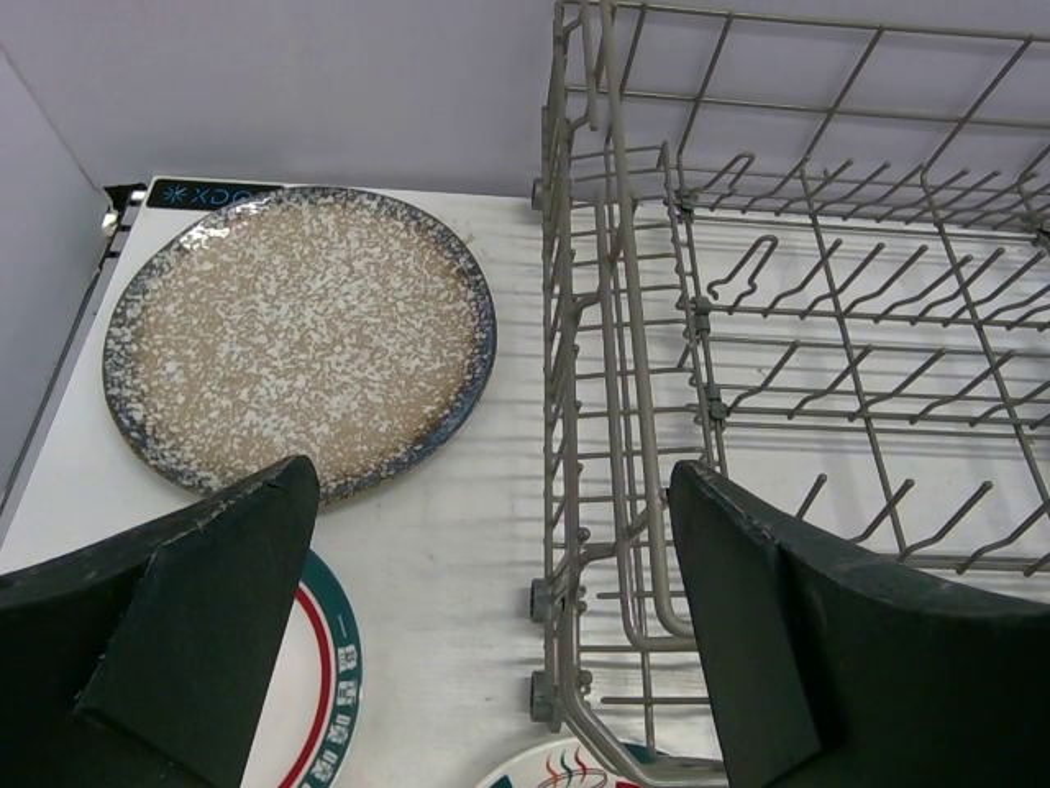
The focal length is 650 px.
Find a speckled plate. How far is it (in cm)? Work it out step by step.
Pixel: (296, 329)
Edges: (109, 330), (495, 355)
Span in pixels = sqrt((495 - 109)^2 + (355 - 330)^2) = 387 px
Real span ≈ 27.4 cm
Depth = focal length * real span / span in pixels = 650 * 27.4 / 387 = 46.0 cm
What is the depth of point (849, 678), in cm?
6.9
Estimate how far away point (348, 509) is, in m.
0.418
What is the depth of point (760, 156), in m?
0.538
